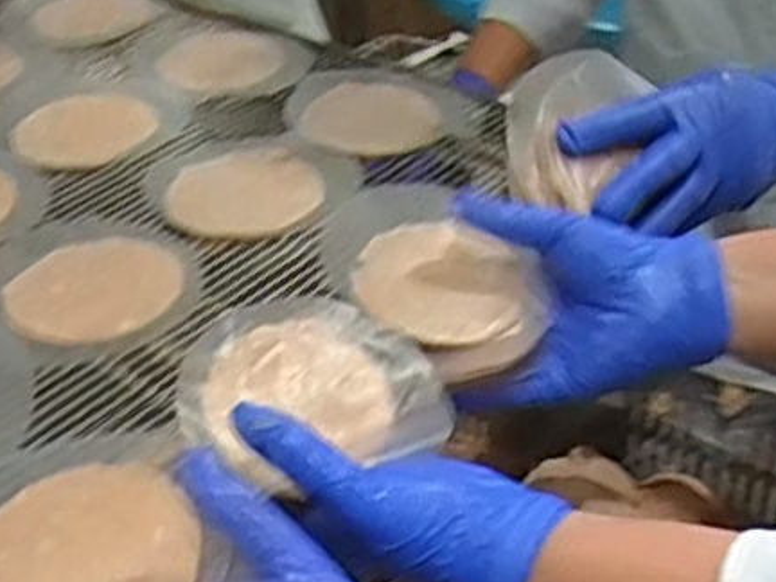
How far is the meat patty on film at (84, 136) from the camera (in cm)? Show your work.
Edge pixels: (10, 137), (160, 125)
True size: about 9.5 cm
Apparent size = sqrt((160 - 10)^2 + (137 - 125)^2) = 150 px
Focal length: about 1060 px
Depth = focal length * true size / apparent size = 1060 * 9.5 / 150 = 67.1 cm
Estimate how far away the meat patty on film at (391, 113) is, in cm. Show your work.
Edge pixels: (283, 112), (473, 112)
True size: about 12.2 cm
Apparent size = 473 - 283 = 190 px
Depth = focal length * true size / apparent size = 1060 * 12.2 / 190 = 68.1 cm
